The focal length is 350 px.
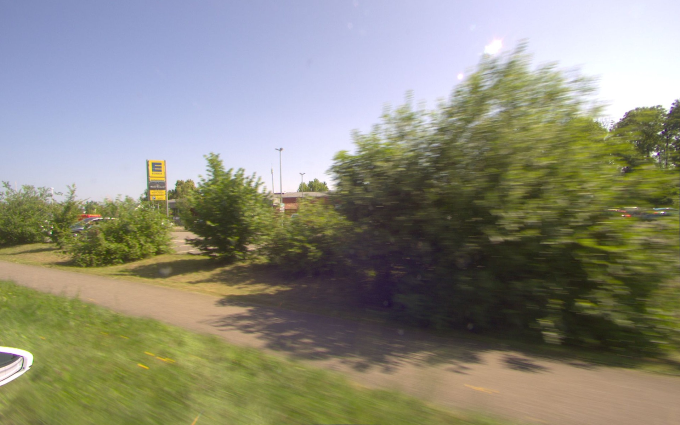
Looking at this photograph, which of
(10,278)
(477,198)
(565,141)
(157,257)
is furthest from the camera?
(157,257)

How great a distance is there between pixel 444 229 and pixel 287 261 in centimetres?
517

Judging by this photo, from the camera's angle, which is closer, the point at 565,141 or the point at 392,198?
the point at 565,141

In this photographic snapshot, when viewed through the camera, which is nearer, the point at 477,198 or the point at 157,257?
the point at 477,198

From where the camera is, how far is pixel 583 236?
15.6 feet

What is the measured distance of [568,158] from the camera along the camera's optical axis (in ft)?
17.2

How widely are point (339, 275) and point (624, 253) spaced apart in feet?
19.1

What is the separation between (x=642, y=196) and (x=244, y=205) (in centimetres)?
980

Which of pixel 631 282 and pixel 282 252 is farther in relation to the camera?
pixel 282 252

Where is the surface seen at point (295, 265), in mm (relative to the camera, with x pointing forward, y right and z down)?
(9356, -1198, 1198)

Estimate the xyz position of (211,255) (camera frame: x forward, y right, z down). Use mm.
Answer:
(11860, -4403, 1212)

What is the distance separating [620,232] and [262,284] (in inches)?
289

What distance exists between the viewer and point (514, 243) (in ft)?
14.6

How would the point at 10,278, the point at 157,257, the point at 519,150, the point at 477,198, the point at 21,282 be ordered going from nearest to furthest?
1. the point at 519,150
2. the point at 477,198
3. the point at 21,282
4. the point at 10,278
5. the point at 157,257

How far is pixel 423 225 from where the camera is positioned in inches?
232

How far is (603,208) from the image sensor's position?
5.07m

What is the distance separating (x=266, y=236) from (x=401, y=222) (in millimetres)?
4990

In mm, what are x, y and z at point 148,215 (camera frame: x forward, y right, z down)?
(14758, -8142, -141)

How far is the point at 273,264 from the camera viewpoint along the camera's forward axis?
1092cm

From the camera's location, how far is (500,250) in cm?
483

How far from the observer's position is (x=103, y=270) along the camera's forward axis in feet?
38.1

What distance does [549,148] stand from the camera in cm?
540

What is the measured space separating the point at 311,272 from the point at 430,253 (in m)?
4.36
